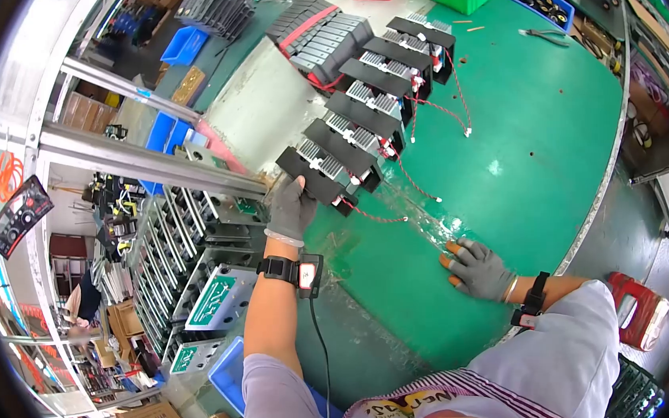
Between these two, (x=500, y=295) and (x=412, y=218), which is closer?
(x=500, y=295)

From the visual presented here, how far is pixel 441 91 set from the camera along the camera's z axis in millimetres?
449

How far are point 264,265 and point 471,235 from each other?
37.5 centimetres

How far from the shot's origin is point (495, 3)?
14.64 inches

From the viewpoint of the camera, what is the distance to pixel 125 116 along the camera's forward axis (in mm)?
1149

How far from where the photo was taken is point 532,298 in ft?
0.941

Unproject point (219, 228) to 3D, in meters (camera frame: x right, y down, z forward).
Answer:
(-0.260, 0.046, 0.509)

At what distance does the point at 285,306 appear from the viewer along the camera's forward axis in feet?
1.081

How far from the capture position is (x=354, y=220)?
0.501m

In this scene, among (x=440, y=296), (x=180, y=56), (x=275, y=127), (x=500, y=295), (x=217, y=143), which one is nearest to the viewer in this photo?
(x=500, y=295)

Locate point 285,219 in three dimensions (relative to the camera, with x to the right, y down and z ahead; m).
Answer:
(-0.077, 0.017, 0.380)

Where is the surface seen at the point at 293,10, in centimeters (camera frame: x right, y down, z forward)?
(-10.9, -47.8, 44.5)

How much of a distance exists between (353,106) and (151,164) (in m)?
0.354

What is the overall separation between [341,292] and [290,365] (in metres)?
0.229

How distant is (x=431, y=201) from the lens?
44.6cm

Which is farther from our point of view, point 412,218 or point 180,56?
point 180,56

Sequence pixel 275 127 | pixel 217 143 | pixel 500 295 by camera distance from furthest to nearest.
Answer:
pixel 217 143
pixel 275 127
pixel 500 295

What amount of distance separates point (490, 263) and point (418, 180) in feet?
0.695

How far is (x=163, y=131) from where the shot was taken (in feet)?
2.533

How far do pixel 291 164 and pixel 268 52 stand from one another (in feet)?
1.662

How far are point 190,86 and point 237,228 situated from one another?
664mm

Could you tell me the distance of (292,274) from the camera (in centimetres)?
36.4

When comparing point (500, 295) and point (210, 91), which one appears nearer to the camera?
point (500, 295)
